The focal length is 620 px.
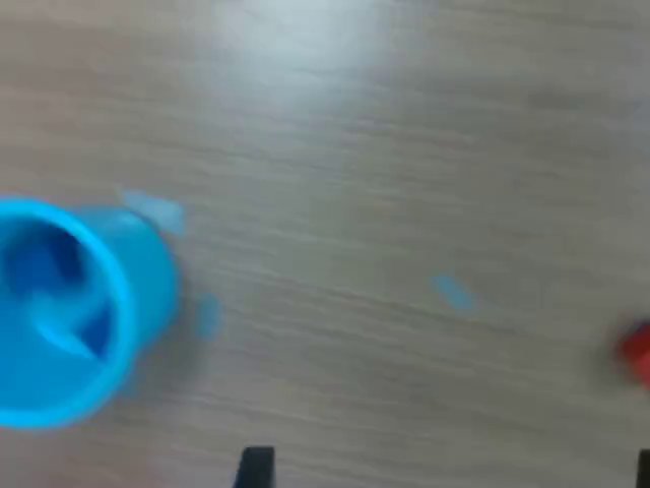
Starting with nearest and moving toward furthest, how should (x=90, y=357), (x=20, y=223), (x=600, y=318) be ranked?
(x=20, y=223), (x=600, y=318), (x=90, y=357)

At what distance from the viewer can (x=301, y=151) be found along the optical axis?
308mm

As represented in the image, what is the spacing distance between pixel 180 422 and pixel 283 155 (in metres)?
0.155

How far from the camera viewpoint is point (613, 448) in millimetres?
313

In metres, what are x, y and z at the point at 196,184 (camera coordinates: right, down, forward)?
(-0.065, -0.031, 0.317)

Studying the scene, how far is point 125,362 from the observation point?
253 millimetres

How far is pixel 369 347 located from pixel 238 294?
0.073m

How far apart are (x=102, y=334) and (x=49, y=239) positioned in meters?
0.056

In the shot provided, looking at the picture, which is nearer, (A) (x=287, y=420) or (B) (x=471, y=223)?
(B) (x=471, y=223)

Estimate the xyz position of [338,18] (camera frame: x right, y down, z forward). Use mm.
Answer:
(7, -108, 296)

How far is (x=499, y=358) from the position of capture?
312 millimetres

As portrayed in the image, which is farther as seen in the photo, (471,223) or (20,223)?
(471,223)

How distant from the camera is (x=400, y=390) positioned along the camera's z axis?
32.1 cm

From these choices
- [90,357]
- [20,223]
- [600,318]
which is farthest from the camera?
[90,357]

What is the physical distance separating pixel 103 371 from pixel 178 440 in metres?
0.101

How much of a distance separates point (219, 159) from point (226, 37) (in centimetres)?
5.9

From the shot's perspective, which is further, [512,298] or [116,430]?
[116,430]

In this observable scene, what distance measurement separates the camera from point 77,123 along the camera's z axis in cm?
32.0

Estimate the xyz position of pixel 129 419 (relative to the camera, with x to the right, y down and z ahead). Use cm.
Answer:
(-10.6, 9.4, 34.1)

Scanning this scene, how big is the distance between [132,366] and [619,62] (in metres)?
0.284

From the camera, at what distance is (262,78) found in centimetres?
30.5

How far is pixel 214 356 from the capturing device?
330 mm

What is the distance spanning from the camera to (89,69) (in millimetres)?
315
